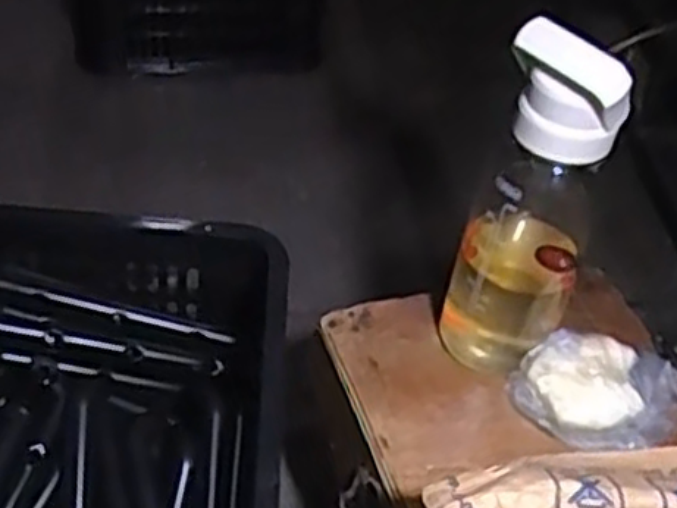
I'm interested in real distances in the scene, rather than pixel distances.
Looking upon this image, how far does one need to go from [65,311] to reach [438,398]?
29.6 cm

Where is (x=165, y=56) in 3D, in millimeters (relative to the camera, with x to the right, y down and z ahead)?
(-237, -271, 1362)

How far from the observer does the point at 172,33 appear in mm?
1343

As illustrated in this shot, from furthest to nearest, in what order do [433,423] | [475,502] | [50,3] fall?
[50,3] > [433,423] > [475,502]

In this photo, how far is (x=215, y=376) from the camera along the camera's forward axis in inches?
31.15

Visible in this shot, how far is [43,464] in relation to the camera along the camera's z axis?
28.57 inches

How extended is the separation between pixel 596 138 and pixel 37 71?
860 mm

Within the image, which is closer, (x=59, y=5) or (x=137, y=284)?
(x=137, y=284)

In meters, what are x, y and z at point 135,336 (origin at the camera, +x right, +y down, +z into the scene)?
(-0.161, 0.066, 0.785)

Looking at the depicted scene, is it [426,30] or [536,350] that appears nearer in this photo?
[536,350]

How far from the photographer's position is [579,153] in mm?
653

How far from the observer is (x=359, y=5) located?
1423 millimetres

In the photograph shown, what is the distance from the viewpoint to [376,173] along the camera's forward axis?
50.96 inches

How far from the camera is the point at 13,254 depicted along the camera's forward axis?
0.785 m

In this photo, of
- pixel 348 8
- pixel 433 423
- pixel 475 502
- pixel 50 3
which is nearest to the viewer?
pixel 475 502

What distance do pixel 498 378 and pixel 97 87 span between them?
768 millimetres

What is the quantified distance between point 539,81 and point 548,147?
0.045 m

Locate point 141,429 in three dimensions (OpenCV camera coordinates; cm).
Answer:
(-15.3, 13.7, 76.8)

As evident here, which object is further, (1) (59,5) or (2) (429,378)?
(1) (59,5)

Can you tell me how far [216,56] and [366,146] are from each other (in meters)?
0.254

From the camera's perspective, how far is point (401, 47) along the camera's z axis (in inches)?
60.39

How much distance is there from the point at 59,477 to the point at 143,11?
74.5cm

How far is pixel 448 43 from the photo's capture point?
1572 mm
